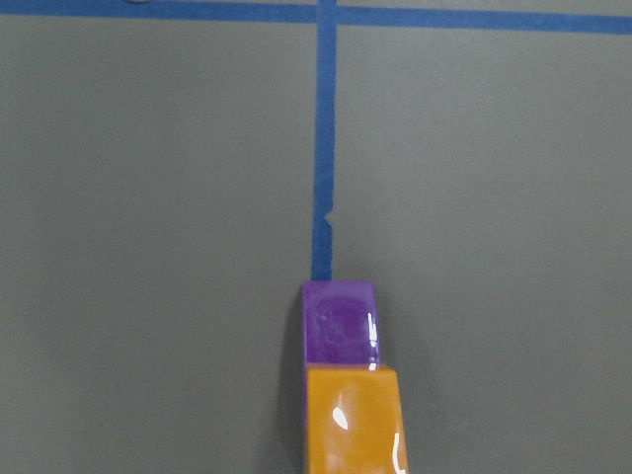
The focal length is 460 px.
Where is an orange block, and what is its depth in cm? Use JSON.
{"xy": [354, 407], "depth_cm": 15.7}
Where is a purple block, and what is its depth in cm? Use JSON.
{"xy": [339, 308], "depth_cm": 19.3}
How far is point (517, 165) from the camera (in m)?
0.23
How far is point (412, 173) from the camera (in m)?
0.22
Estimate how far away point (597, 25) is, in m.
0.23
